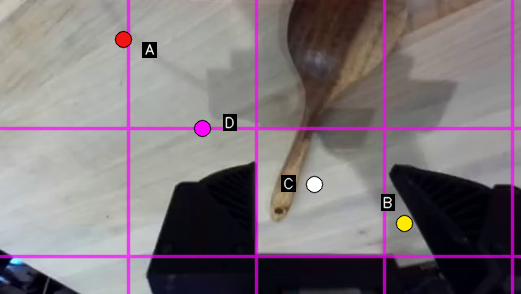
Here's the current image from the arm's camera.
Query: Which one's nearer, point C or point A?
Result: point A
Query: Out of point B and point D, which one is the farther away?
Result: point B
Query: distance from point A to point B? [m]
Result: approximately 0.320 metres
